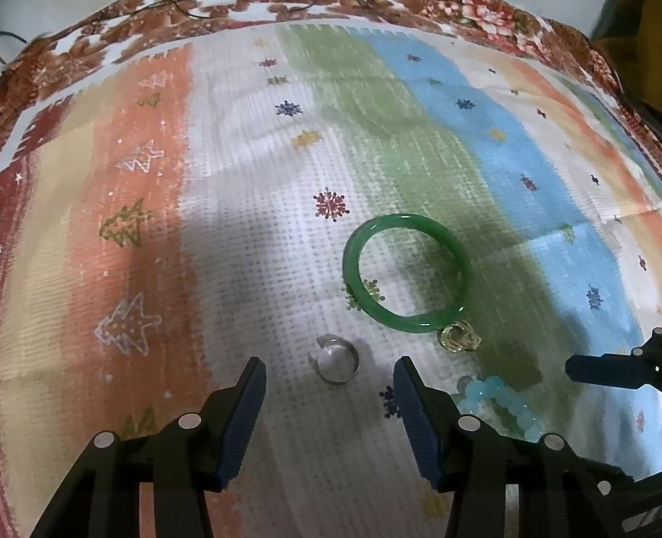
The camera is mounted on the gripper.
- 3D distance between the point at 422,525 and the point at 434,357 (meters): 0.090
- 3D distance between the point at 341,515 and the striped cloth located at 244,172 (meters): 0.207
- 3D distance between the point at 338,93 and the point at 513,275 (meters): 0.218
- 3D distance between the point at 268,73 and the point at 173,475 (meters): 0.330
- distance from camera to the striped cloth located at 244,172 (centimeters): 19.2
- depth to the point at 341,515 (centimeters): 10.4
